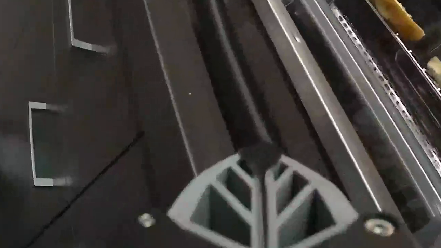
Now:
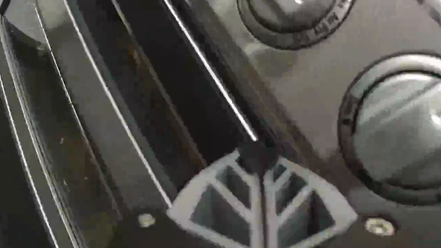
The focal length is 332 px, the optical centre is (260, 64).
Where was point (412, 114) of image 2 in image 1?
out of view
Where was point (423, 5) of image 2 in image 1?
out of view
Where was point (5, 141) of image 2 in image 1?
hidden
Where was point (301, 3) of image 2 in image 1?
out of view
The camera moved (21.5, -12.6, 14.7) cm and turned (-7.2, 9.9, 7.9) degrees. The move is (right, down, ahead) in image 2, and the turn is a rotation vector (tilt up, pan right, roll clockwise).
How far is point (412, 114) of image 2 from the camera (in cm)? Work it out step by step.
In image 1: out of view, so can't triangulate
Estimated depth ~ 9.5 cm
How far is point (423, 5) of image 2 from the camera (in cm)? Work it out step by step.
In image 1: out of view, so can't triangulate
Estimated depth ~ 10.9 cm
